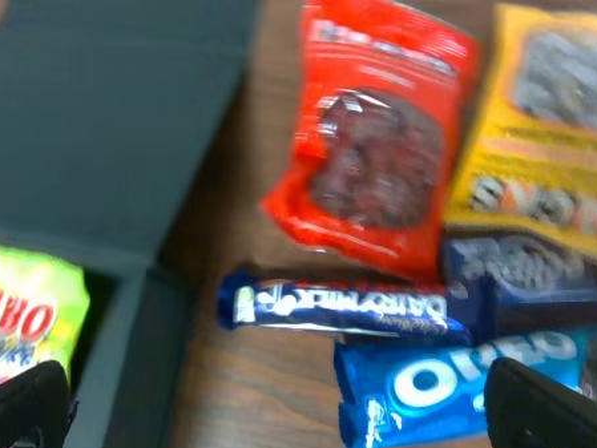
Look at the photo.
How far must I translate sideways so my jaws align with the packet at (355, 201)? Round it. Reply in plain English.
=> The lateral shift required before the jaws line up with the packet at (355, 201) is 5 centimeters right.
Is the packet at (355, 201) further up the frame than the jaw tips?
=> Yes.
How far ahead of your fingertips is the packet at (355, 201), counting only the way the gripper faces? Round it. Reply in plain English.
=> For the fingertips to be even with the packet at (355, 201), the arm must advance 15 centimeters.
